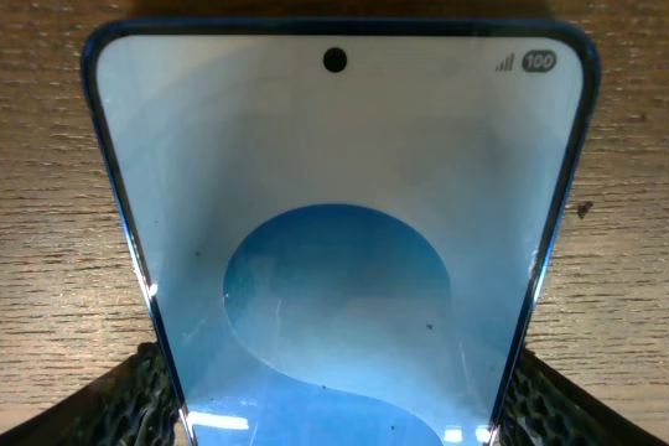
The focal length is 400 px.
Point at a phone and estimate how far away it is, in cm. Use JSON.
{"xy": [340, 153], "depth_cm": 6.1}
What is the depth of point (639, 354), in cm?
9.6
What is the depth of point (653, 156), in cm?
7.3
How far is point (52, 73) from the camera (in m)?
0.067
